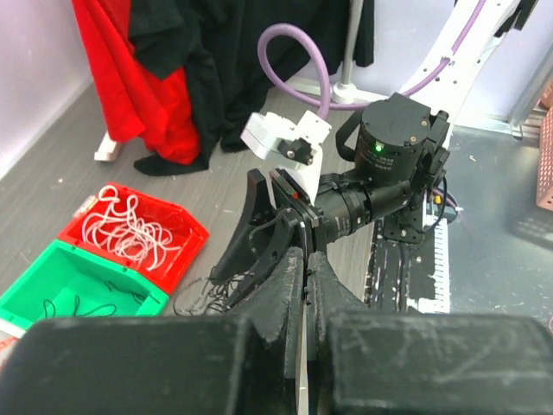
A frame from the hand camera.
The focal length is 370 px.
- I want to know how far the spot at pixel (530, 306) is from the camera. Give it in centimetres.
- About 57.2 cm
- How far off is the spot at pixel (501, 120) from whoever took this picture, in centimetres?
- About 83.6 cm
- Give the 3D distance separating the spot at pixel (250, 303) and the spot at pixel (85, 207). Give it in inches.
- About 23.4 in
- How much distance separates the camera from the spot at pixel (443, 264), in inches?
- About 24.5 in
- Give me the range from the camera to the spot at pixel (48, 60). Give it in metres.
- About 0.826 m
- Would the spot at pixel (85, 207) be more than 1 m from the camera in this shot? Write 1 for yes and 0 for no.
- 0
